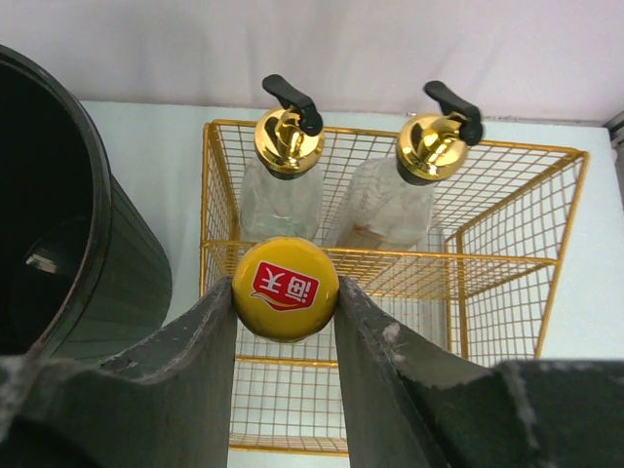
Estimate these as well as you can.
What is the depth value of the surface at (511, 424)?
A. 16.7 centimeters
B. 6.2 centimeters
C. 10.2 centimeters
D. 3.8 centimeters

D

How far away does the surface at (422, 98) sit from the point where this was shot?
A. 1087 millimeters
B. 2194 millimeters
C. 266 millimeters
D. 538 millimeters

D

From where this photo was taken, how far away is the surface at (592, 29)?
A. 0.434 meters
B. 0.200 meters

A

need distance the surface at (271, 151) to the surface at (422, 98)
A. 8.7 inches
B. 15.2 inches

B

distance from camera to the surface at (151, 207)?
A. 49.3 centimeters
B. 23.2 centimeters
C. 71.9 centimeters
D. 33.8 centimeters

A

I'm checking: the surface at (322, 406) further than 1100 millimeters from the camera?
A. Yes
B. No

B

